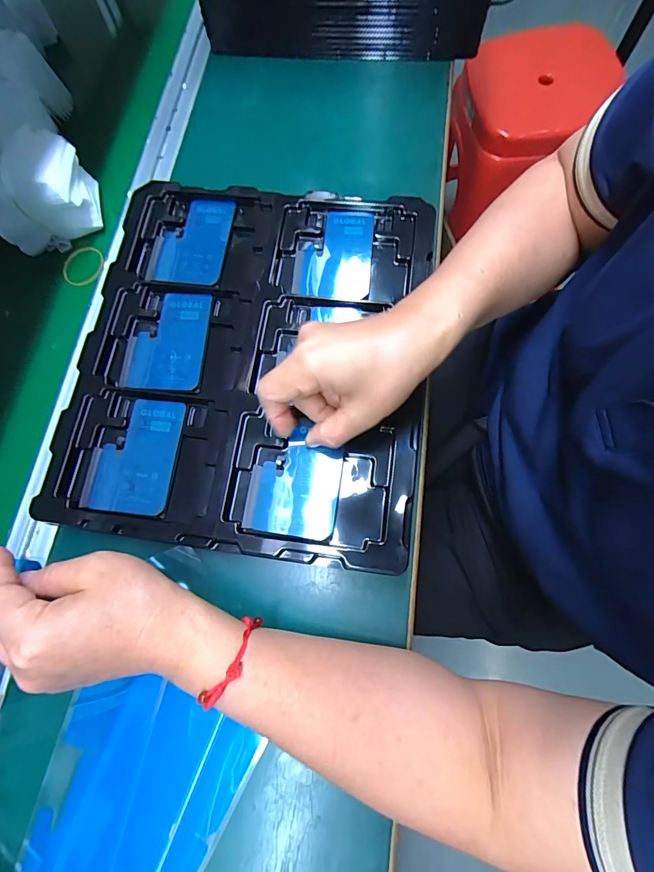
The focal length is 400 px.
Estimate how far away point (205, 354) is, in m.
0.31
